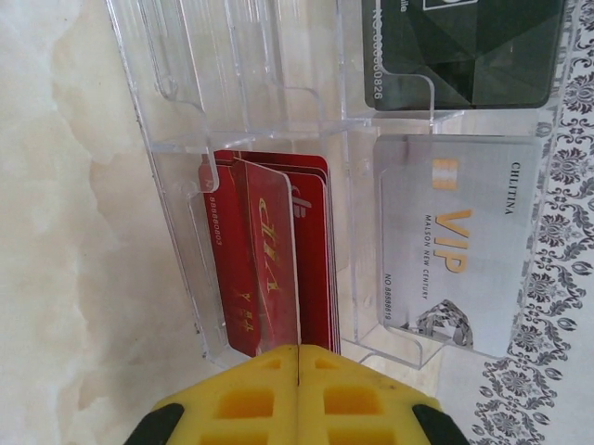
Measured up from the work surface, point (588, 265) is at 10.0 cm.
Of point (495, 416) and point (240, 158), point (495, 416) is higher.
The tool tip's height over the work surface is 7.0 cm.
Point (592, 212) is 9.4 cm above the work surface.
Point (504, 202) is 9.1 cm above the work surface.
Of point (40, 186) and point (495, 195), point (40, 186) is lower.
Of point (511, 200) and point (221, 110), point (511, 200) is higher.
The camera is 12.5 cm above the work surface.
